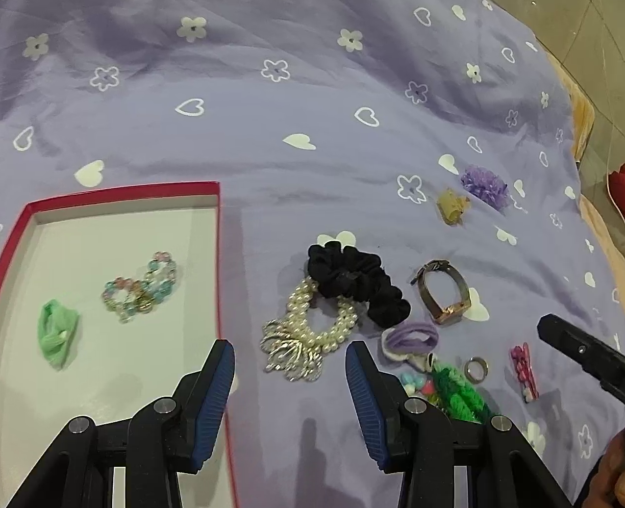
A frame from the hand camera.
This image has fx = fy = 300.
Q: Which is closest to the camera between the point at (x=244, y=274) and the point at (x=218, y=445)? Answer in a sentence.
A: Measured from the camera, the closer of the point at (x=244, y=274) and the point at (x=218, y=445) is the point at (x=218, y=445).
Q: How far into the scene is the point at (x=330, y=281), counting from the camera? No need to be exact. Answer in a sentence.
A: The point at (x=330, y=281) appears at a camera distance of 0.22 meters.
Q: Tell me how far into the scene the point at (x=411, y=246) sits, measured from the camera. No need to be exact. Answer in a sentence.
A: Looking through the camera, the point at (x=411, y=246) is about 0.29 meters away.
Q: How far from the camera would you say the point at (x=80, y=269) is? No need to be exact. Answer in a sentence.
A: From where the picture was taken, the point at (x=80, y=269) is about 0.20 meters away.
Q: need distance the point at (x=94, y=231) to the point at (x=330, y=281)
No need to be exact. Answer in a sentence.
A: From the point at (x=94, y=231) to the point at (x=330, y=281) it is 0.22 meters.
Q: Which is the far one, the point at (x=94, y=231) or the point at (x=138, y=94)? Answer in a sentence.
A: Checking the point at (x=94, y=231) against the point at (x=138, y=94), the farther from the camera turns out to be the point at (x=138, y=94).
